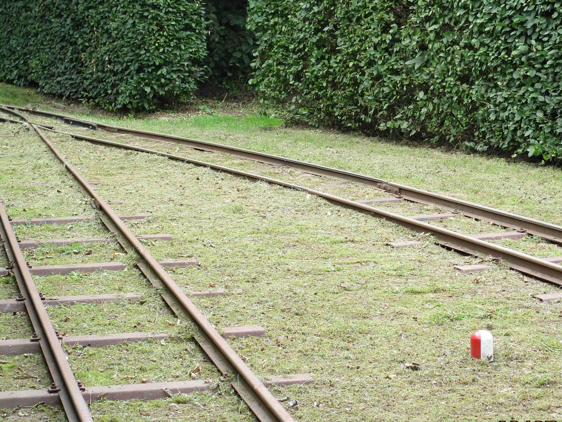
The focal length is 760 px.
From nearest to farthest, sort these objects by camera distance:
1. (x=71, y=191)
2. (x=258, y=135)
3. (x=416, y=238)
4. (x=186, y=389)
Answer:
(x=186, y=389), (x=416, y=238), (x=71, y=191), (x=258, y=135)

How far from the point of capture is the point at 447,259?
6.83 metres

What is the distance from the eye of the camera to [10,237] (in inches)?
279

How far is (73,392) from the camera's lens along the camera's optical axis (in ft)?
13.5

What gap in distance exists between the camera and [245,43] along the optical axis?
2493cm

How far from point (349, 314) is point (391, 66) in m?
9.05

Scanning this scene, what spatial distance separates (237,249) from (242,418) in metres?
3.27

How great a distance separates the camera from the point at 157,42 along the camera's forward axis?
19121 millimetres

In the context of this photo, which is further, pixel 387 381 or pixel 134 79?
pixel 134 79

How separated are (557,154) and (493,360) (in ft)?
23.4

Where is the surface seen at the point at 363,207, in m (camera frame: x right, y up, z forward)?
(0.92, 0.04, 8.44)

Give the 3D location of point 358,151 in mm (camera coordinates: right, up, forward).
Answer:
(1348, 1050, 13324)

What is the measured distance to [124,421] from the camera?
400 cm

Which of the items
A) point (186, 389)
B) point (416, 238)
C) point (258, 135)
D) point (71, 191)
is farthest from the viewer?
point (258, 135)

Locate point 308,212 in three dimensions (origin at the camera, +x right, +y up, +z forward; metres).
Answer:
(0.31, -0.01, 8.61)

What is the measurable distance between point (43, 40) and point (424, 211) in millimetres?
18339

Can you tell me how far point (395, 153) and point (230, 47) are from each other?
42.9ft

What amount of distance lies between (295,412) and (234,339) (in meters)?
1.06

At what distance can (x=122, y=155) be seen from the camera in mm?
12599

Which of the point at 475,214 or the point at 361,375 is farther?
the point at 475,214

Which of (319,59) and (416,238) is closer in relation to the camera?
(416,238)

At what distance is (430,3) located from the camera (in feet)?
42.6

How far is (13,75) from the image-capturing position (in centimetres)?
2564
